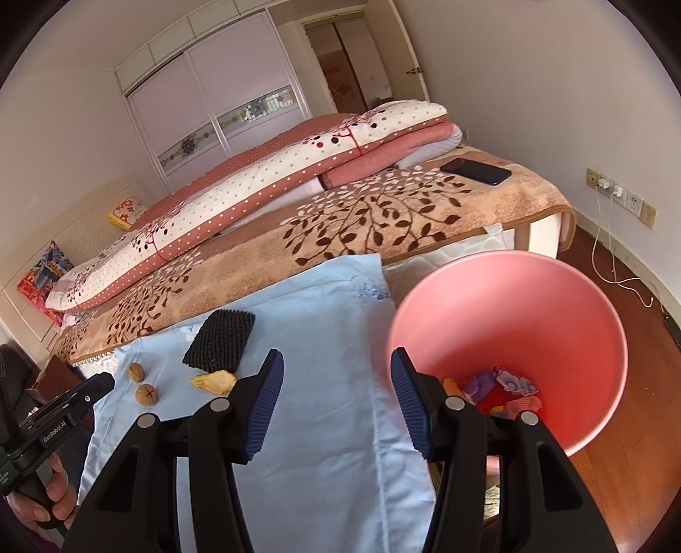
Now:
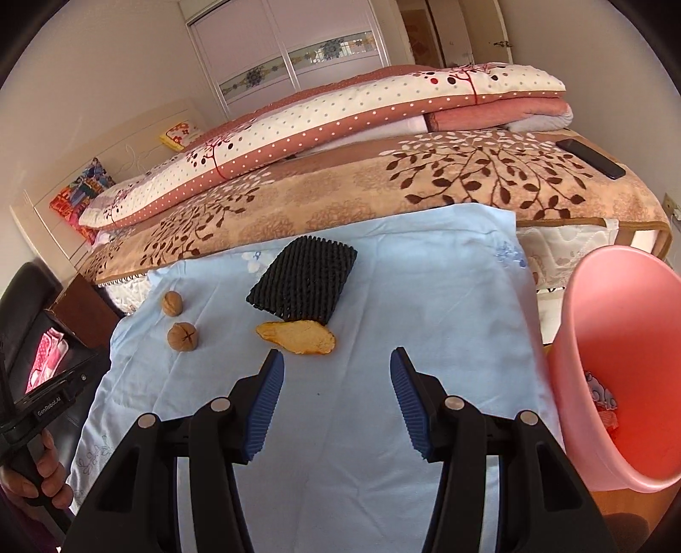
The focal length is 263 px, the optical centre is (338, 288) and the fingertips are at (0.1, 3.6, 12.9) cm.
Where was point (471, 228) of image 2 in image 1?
[338, 278]
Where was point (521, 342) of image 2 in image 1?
[363, 361]
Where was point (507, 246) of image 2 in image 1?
[367, 286]
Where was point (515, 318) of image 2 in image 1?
[361, 344]
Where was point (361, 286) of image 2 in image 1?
[259, 340]
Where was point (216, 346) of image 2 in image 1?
[170, 398]
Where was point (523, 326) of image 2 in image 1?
[366, 349]
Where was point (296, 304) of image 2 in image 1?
[213, 361]
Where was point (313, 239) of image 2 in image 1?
[222, 311]
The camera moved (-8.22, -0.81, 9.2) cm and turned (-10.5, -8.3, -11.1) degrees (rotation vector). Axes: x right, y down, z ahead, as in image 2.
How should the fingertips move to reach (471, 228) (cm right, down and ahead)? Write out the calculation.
Same point in image 1: (338, 278)
Lens distortion: too large to triangulate
Depth by eye ~ 24.9 cm
Right of the camera ~ 14.2 cm
Down from the camera ~ -6.4 cm
From the fingertips = (right, down, depth) - fingertips = (14.2, -6.4, 24.9) - (0.1, 3.6, 12.9) = (14.1, -10.0, 12.0) cm
Between the fingers? no
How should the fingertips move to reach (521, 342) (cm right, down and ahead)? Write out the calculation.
Same point in image 1: (363, 361)
Lens distortion: too large to triangulate
Depth by eye ~ 15.4 cm
Right of the camera ~ 13.3 cm
Down from the camera ~ 3.9 cm
From the fingertips = (right, down, depth) - fingertips = (13.3, 3.9, 15.4) - (0.1, 3.6, 12.9) = (13.2, 0.3, 2.5) cm
Between the fingers? no
